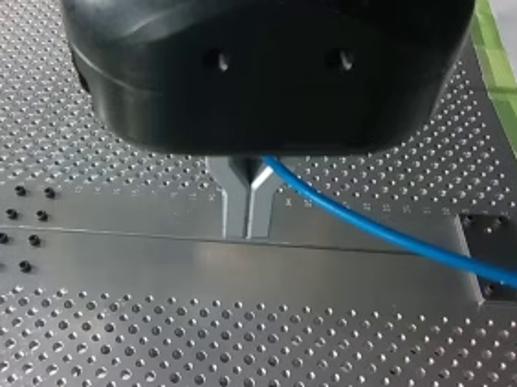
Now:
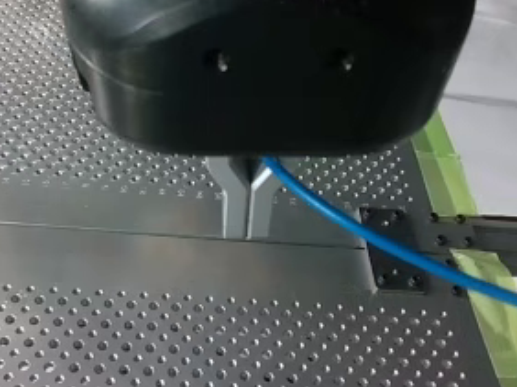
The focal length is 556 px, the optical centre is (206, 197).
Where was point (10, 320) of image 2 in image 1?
[109, 328]
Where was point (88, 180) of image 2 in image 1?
[176, 189]
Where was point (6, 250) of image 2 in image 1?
[101, 259]
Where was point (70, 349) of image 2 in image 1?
[169, 359]
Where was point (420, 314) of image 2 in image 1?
out of view
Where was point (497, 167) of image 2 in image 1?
out of view
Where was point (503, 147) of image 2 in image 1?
out of view
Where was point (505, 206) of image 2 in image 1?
out of view
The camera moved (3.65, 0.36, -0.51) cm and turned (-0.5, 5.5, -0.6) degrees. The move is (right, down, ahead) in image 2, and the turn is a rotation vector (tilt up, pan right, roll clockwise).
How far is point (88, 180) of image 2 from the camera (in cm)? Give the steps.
Match in image 1: (176, 189)
Lens distortion: small
Without the rotation = (176, 189) rotated by (0.5, -5.5, 0.6) degrees = (122, 183)
Parallax in x = 122 - 88 = 34 px
Pixels from centre = 122 - 206 = -84 px
Depth = (focal length * move right - pixels from centre * move ahead) / parallax = (556 * 3.65 - (-84) * (-0.51)) / 34 = (2029.4 - 42.84) / 34 = 1986.56 / 34 = 58.4 cm
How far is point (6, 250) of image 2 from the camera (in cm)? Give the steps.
Match in image 1: (101, 259)
Lens distortion: small
Without the rotation = (101, 259) rotated by (0.5, -5.5, 0.6) degrees = (44, 254)
Parallax in x = 44 - 6 = 38 px
Pixels from centre = 44 - 206 = -162 px
Depth = (focal length * move right - pixels from centre * move ahead) / parallax = (556 * 3.65 - (-162) * (-0.51)) / 38 = (2029.4 - 82.62) / 38 = 1946.78 / 38 = 51.2 cm
